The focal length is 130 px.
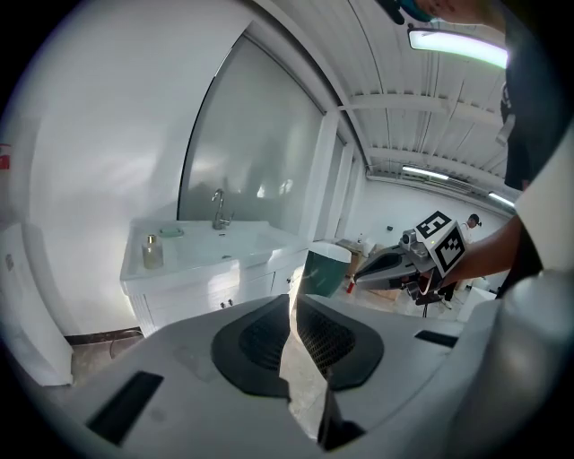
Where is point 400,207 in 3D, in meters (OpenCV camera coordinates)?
(3.454, -0.672, 3.491)

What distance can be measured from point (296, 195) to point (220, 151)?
1026 mm

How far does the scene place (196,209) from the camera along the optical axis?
0.81 metres

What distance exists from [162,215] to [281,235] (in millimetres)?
757

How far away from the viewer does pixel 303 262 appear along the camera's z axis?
939 mm

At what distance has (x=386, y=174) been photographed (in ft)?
11.86

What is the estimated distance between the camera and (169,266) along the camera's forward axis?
12.90 inches

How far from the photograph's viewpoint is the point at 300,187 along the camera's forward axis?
168.7cm

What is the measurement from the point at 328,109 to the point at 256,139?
1417mm

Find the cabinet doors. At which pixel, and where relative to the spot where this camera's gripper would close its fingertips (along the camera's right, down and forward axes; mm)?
[193,301], offset (-334, 194, 262)

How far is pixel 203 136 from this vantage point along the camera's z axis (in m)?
0.70

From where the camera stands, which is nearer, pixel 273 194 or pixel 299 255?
pixel 299 255

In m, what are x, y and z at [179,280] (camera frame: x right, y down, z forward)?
(-0.321, 0.151, 0.321)

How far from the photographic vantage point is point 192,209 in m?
0.79

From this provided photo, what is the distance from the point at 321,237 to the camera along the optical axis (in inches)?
102.90

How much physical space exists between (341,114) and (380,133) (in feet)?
3.44

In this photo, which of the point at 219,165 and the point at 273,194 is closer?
the point at 219,165

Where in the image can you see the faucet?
[218, 207]

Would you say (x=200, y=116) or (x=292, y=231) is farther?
(x=292, y=231)
